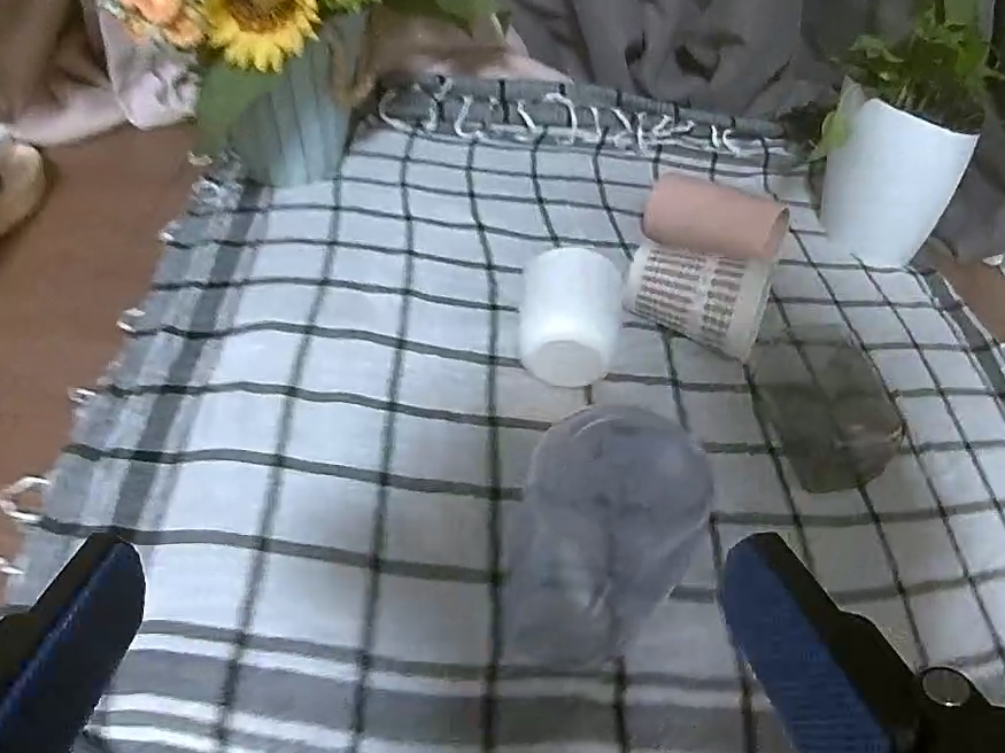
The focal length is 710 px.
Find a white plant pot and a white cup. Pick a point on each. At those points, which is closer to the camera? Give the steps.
White plant pot: at (890, 178), depth ≈ 50.0 cm
White cup: at (571, 287), depth ≈ 40.8 cm
Comparison: 40.8 < 50.0
Closer to the camera: white cup
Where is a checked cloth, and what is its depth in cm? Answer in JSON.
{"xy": [316, 427], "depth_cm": 39.6}
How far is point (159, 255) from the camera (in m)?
0.53
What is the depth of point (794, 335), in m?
0.47
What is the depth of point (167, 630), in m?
0.30
